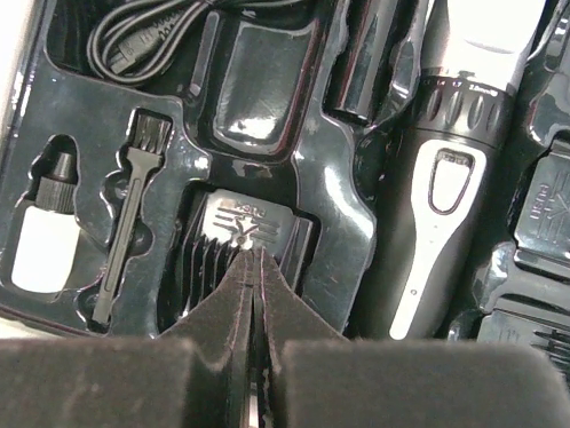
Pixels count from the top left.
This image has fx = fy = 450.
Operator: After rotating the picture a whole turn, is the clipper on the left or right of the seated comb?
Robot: right
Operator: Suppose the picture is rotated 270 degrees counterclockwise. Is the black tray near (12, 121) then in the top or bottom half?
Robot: top
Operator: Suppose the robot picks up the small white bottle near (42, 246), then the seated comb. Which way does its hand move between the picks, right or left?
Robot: right
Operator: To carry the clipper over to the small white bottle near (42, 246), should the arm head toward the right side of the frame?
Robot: no
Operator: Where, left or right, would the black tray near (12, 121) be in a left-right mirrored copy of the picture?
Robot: right
